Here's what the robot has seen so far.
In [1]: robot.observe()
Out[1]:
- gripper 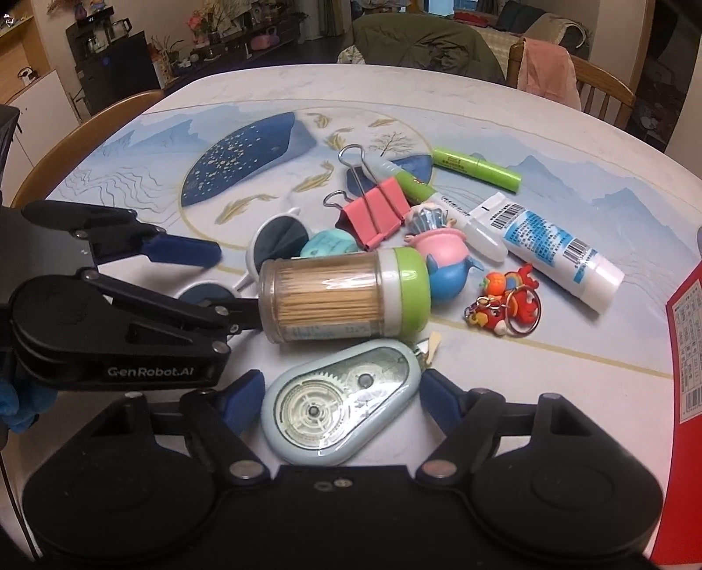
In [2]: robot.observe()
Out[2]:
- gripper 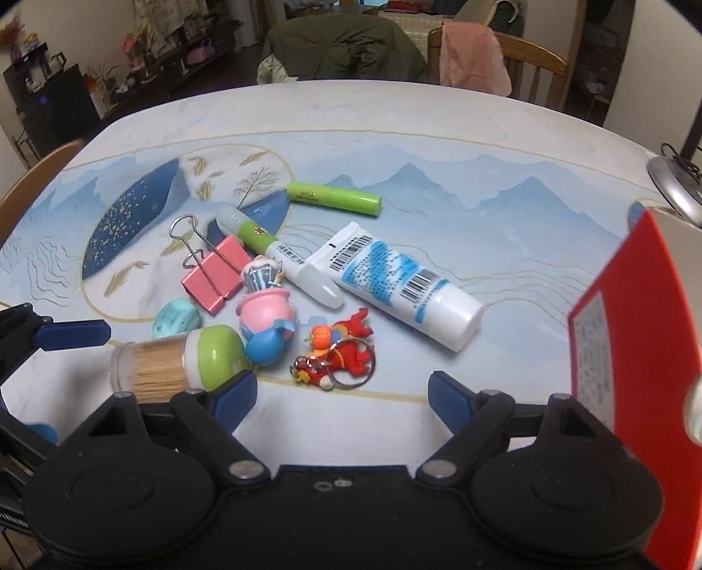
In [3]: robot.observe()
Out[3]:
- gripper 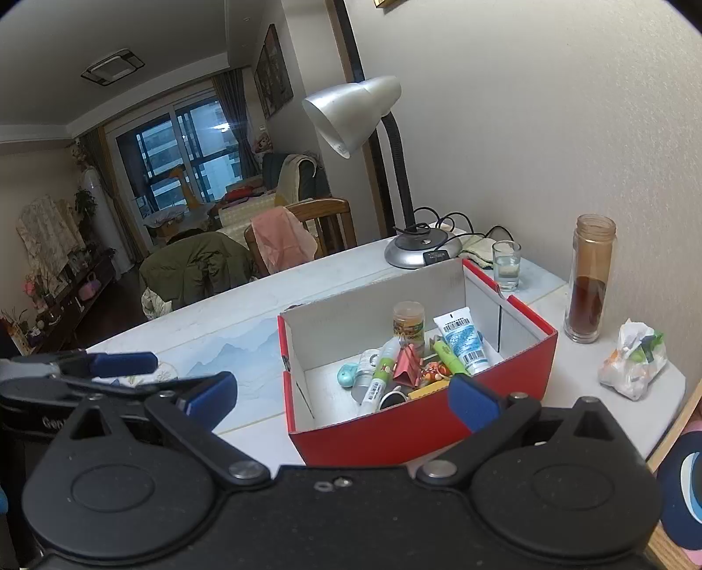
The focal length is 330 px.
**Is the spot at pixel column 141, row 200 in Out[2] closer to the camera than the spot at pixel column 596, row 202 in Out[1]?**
Nope

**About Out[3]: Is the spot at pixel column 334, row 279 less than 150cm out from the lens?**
Yep

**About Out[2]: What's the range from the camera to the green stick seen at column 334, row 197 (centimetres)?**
26.2

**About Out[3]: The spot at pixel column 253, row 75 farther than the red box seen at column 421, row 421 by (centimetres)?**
347.7

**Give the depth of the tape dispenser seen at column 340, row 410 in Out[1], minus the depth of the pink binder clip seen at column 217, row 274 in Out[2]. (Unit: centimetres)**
-7.6

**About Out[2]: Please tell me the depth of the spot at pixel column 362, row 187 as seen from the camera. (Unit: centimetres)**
28.6

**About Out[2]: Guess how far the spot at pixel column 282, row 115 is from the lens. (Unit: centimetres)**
38.5

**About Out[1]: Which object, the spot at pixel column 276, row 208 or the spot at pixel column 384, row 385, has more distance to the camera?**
spot at pixel column 276, row 208

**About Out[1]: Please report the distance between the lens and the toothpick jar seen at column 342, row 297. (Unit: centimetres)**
15.1

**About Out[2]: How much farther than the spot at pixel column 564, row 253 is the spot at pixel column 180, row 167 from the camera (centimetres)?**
10.8

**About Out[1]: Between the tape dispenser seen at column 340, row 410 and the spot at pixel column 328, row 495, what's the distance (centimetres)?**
9.8

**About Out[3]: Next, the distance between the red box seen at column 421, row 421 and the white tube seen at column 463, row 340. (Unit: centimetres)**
15.5

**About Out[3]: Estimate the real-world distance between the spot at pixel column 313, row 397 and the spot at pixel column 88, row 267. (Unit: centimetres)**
444.6

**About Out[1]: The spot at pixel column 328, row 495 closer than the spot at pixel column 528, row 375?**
Yep

